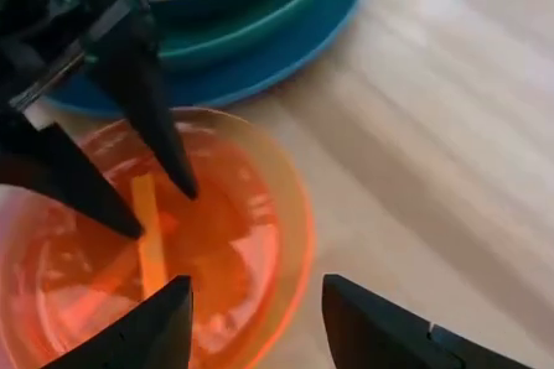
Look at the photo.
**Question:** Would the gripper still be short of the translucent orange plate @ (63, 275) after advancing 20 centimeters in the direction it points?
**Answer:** no

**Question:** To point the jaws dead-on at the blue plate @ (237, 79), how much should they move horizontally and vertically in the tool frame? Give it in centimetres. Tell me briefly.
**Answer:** Jog 0.4 centimeters to the left and 5.0 centimeters up.

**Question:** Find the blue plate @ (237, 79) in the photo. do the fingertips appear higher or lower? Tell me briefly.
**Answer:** The fingertips are lower in the photo.

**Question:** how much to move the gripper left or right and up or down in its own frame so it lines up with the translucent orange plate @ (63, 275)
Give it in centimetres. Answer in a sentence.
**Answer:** The gripper should go 9.5 centimeters to the left and 4.5 centimeters down.

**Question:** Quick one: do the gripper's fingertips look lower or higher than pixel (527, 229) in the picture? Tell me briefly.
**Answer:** In the picture, the gripper's fingertips appear lower than pixel (527, 229).

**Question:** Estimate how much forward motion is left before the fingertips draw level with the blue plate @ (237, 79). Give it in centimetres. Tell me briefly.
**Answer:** That'd be 14.8 centimeters.

